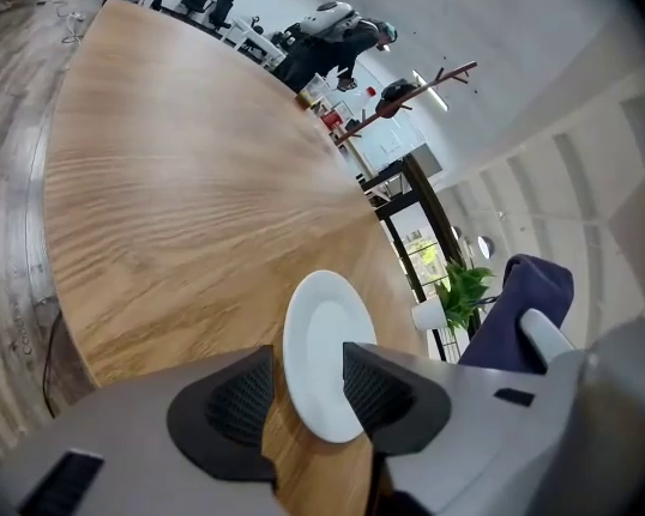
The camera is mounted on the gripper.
1. What depth would a depth sensor at the camera report for the plate @ column 321, row 315 in cm? No need to be exact.
15
2. Determine whether pixel column 331, row 258 is positioned farther from the camera than pixel column 360, row 198. Return a boolean.
false
3. Can you tell how far pixel column 355, row 153 is from the camera in cm? No need to be exact.
151
